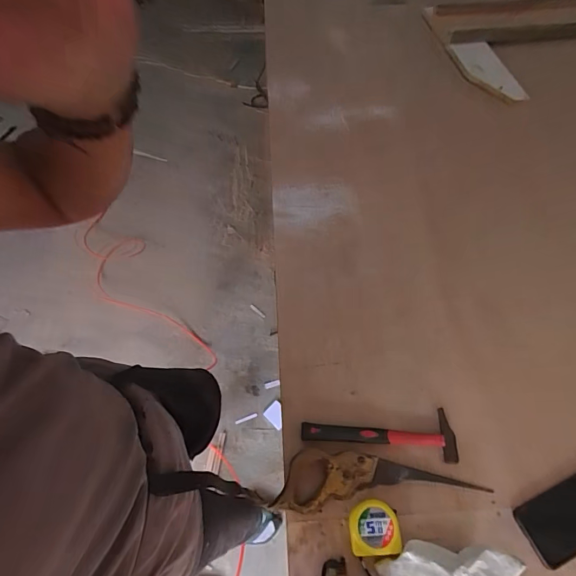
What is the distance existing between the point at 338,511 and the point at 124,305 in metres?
1.447

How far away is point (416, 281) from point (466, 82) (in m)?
0.723

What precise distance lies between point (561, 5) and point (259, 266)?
1.463 metres

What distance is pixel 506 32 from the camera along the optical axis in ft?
4.085

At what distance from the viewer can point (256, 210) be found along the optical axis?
215.6cm

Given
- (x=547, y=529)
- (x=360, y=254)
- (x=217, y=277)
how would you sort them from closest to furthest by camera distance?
1. (x=547, y=529)
2. (x=360, y=254)
3. (x=217, y=277)

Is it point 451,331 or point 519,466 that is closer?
point 519,466

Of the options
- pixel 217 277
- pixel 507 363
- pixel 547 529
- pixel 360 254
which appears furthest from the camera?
pixel 217 277

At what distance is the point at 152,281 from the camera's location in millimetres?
1936

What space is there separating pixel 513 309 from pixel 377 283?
264 millimetres

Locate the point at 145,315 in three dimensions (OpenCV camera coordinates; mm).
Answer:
(-637, 122, 1722)

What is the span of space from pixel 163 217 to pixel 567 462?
2036 mm

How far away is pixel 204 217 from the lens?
2167mm

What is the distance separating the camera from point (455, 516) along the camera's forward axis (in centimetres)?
56.5

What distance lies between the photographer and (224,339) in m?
1.695

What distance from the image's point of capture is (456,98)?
110.6 cm

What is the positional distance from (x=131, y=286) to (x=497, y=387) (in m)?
1.728

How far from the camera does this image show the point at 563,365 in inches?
26.55

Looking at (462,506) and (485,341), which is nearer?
(462,506)

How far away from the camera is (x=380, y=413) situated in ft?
2.102

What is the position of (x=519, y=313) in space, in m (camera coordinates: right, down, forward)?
(0.444, 0.048, 0.738)

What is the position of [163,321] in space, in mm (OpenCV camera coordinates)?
(-556, 151, 1712)

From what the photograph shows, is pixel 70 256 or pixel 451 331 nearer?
pixel 451 331
